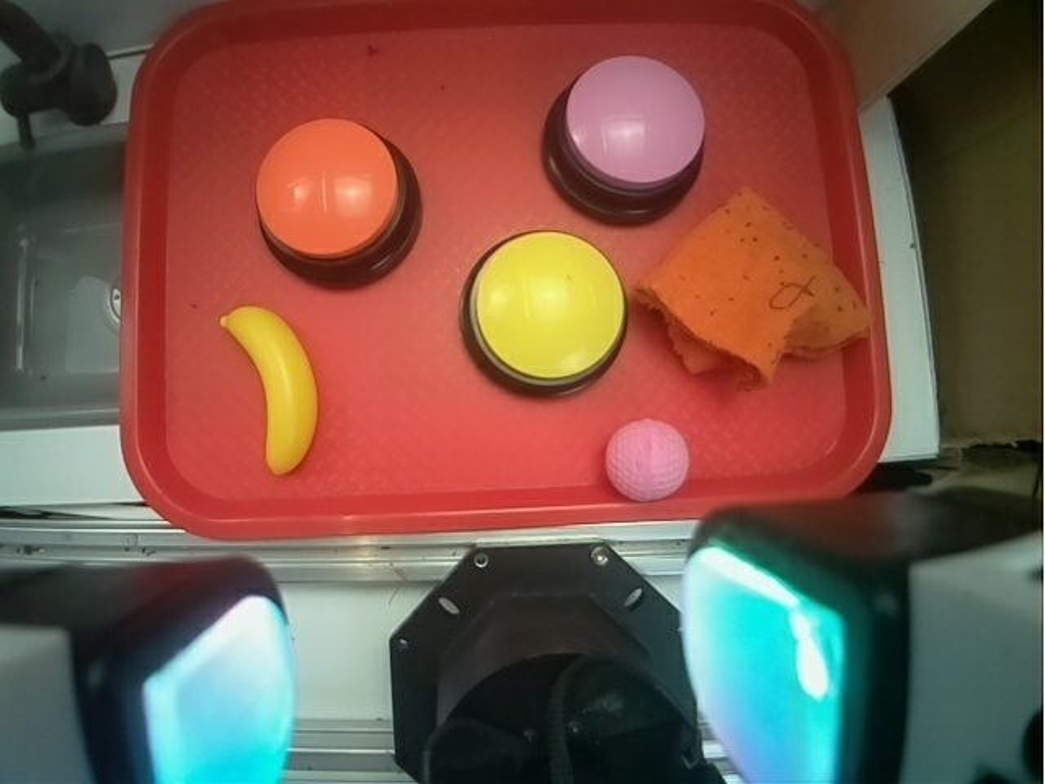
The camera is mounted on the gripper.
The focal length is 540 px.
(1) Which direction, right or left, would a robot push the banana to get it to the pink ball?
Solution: Right.
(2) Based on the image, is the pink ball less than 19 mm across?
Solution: No.
